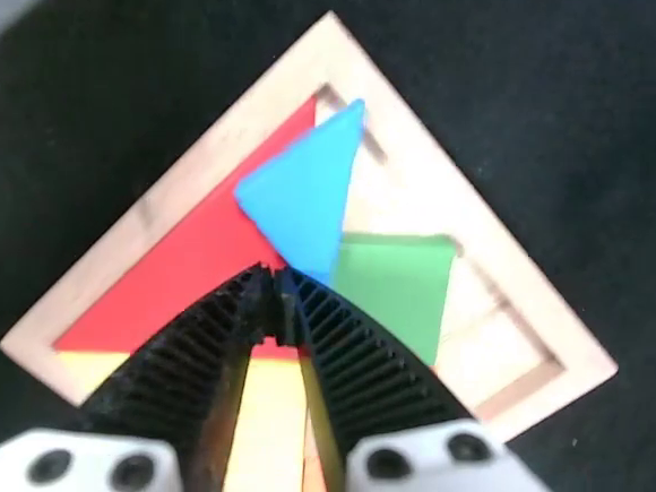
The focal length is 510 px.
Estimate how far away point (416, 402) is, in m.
0.088
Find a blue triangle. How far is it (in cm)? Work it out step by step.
Pixel: (292, 197)
Edges: (252, 173), (346, 192)
Size in the image = sqrt((346 - 252)^2 + (192 - 173)^2) = 96 px
Real size ≈ 2.3 cm
Depth = focal length * real size / size in the image = 510 * 2.3 / 96 = 12.2 cm
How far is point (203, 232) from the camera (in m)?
0.129
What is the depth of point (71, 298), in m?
0.137
